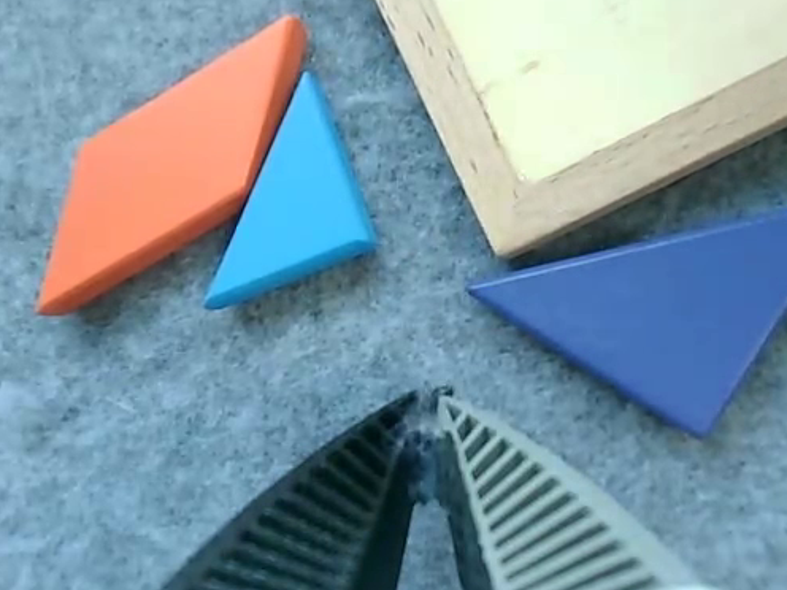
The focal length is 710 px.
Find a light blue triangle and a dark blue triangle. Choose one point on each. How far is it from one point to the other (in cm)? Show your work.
Light blue triangle: at (289, 200), depth ≈ 13.2 cm
Dark blue triangle: at (681, 303), depth ≈ 11.9 cm
Gap in the image plane ≈ 7.1 cm
Depth gap = 13.2 - 11.9 = 1.3 cm
Total distance = √(gap in the image plane² + depth gap²) = √(7.1² + 1.3²) = 7.2 cm
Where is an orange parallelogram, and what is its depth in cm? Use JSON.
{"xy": [172, 168], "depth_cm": 13.6}
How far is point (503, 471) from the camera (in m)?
0.102
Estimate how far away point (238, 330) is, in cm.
14.2
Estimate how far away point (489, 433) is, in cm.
11.2
